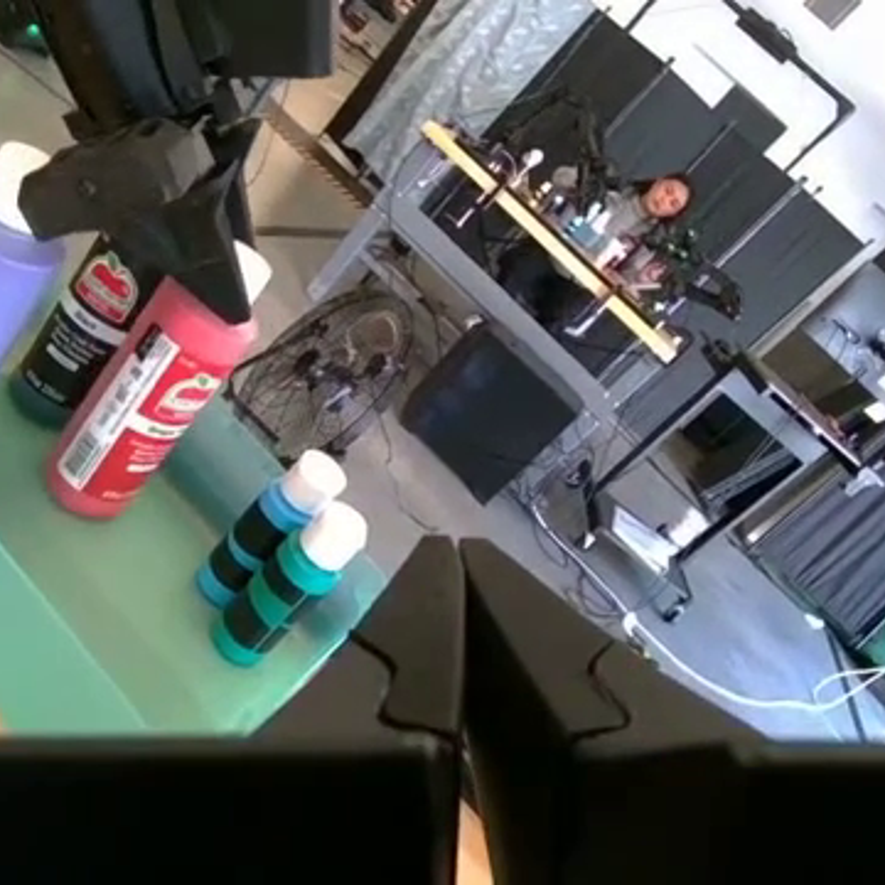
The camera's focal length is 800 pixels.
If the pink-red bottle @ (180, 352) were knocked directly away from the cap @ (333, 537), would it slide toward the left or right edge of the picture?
left
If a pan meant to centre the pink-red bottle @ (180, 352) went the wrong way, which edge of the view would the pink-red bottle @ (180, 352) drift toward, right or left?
left
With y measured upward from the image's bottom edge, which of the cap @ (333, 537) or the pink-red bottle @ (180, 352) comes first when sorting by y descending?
the pink-red bottle
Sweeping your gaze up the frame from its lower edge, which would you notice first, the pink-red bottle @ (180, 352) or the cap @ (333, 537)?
the cap
